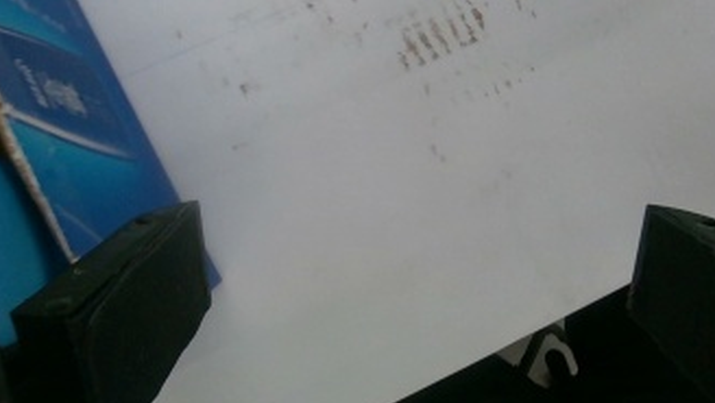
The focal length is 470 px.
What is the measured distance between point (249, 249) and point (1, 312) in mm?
185

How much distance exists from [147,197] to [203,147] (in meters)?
0.070

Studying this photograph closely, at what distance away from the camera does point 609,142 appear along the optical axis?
36.4cm

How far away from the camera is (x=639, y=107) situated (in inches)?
14.36

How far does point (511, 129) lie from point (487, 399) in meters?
0.277

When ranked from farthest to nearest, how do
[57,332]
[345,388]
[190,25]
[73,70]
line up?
[345,388] → [190,25] → [73,70] → [57,332]

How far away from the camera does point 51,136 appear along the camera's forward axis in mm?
200

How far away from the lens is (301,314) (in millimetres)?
352

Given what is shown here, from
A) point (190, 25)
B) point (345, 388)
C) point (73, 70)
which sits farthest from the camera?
point (345, 388)

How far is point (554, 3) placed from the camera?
355 mm

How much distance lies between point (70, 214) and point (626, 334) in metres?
0.511

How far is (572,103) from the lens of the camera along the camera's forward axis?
36.0 centimetres

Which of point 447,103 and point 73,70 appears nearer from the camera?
point 73,70

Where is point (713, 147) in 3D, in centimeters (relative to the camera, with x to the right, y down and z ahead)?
(28.9, -4.4, 37.1)

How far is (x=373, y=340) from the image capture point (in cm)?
35.8

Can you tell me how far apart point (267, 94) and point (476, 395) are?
1.150ft

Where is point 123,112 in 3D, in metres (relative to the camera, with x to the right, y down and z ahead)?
(-0.150, -0.057, 0.306)

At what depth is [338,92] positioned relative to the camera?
34.4cm

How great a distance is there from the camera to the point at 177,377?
1.140ft

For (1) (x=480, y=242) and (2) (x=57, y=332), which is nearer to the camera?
(2) (x=57, y=332)

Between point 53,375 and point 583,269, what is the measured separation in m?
0.376

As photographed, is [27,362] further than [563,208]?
No

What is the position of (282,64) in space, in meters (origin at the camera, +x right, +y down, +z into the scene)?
(-0.054, -0.099, 0.340)
